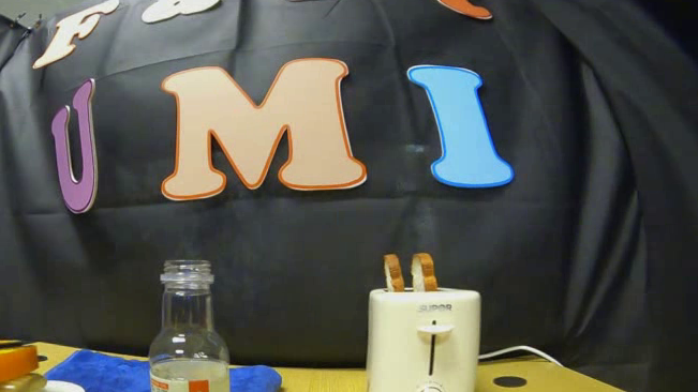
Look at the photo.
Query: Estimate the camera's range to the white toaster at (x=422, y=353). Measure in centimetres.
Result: about 32.4 centimetres
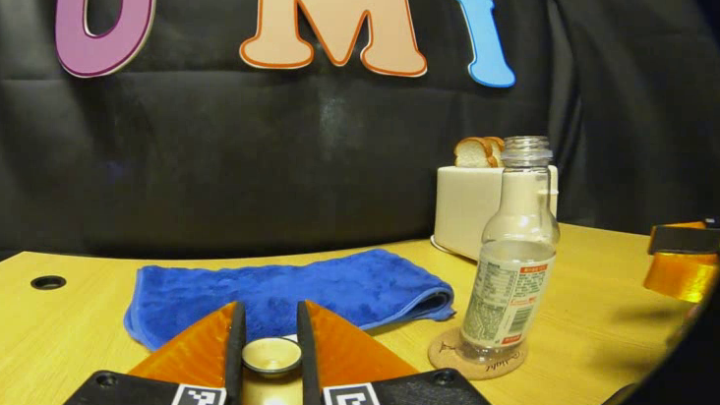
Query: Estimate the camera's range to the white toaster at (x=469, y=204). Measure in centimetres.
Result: about 48.1 centimetres
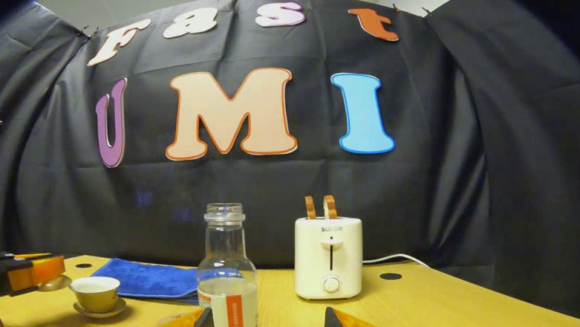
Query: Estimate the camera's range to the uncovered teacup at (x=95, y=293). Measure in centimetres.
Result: about 20.0 centimetres
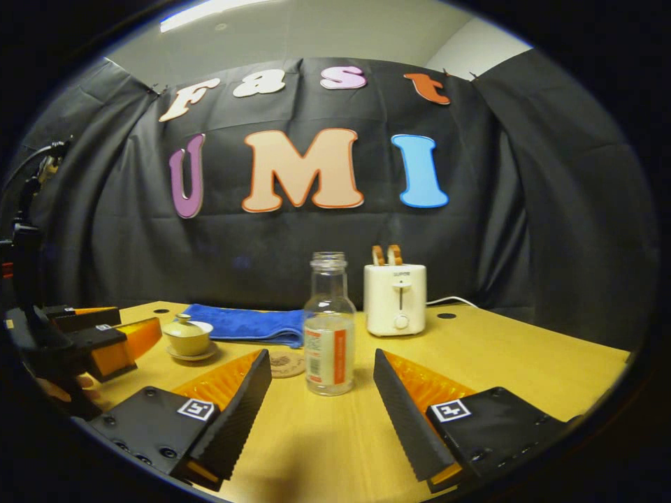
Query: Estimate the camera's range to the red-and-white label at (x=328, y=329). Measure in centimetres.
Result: about 22.7 centimetres
